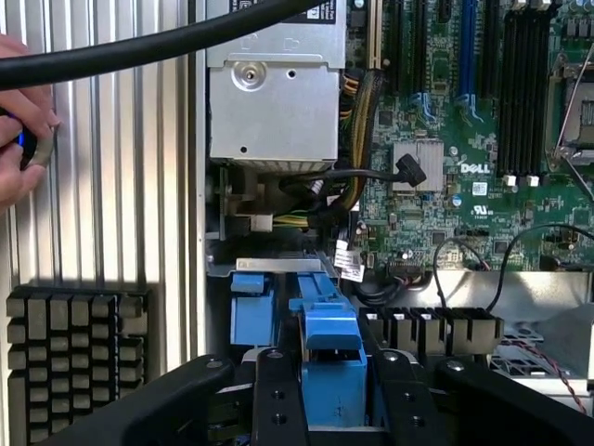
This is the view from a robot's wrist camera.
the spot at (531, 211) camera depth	332mm
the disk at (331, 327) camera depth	114mm
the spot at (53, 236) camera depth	351mm
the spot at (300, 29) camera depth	172mm
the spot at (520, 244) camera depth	336mm
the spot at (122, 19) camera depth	332mm
